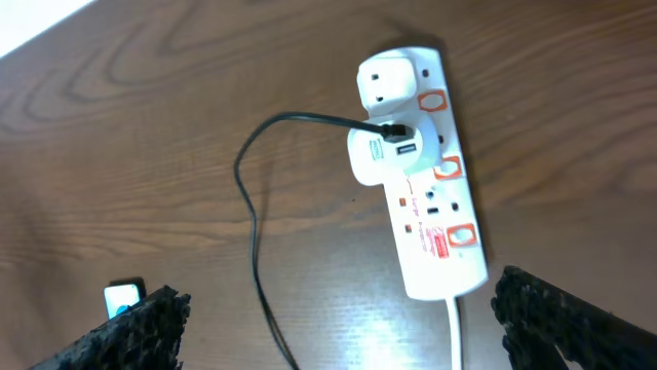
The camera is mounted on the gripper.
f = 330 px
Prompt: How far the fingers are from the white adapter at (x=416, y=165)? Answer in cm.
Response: 16.7

